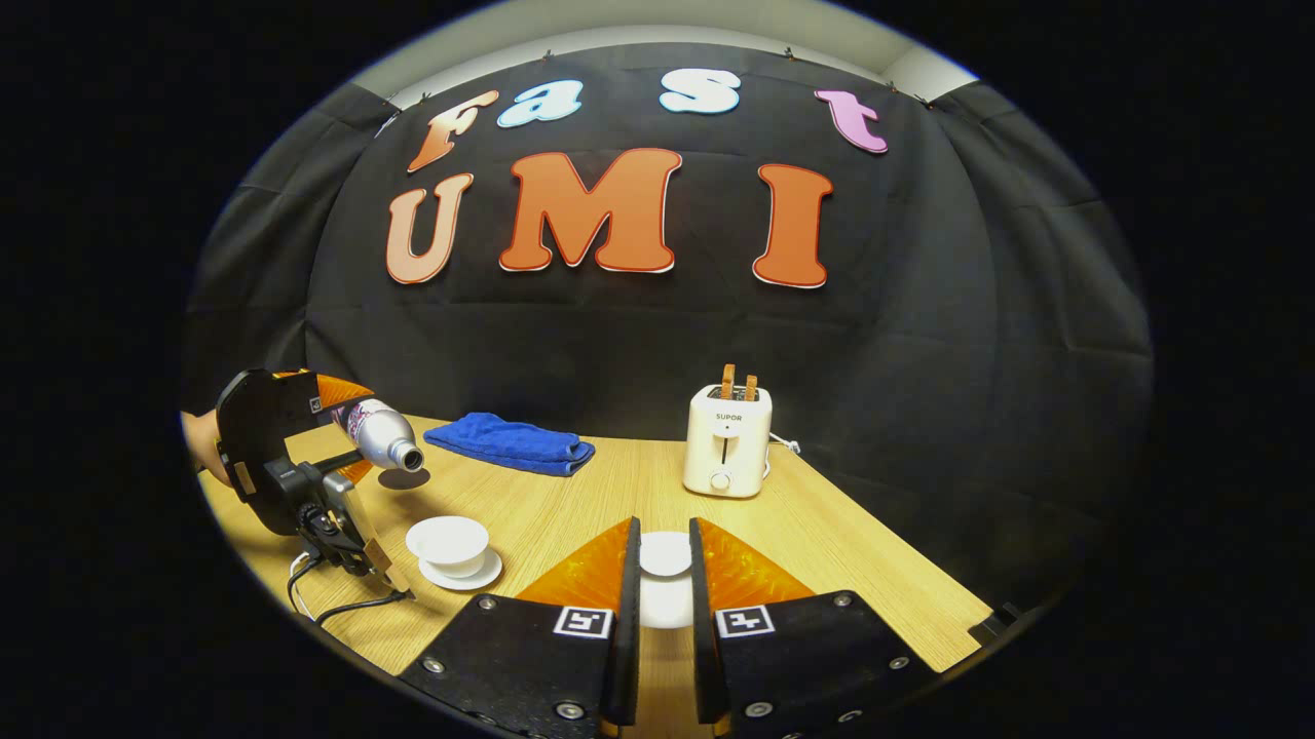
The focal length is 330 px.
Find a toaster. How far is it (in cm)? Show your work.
Pixel: (727, 432)
Edges: (687, 427), (769, 434)
Span in pixels = sqrt((769 - 687)^2 + (434 - 427)^2) = 82 px
True span: about 11.9 cm
Depth = focal length * true span / span in pixels = 330 * 11.9 / 82 = 47.9 cm
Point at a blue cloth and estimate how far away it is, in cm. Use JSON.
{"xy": [490, 439], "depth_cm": 59.9}
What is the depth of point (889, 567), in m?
0.245
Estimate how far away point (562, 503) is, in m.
0.436
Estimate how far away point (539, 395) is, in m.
0.703
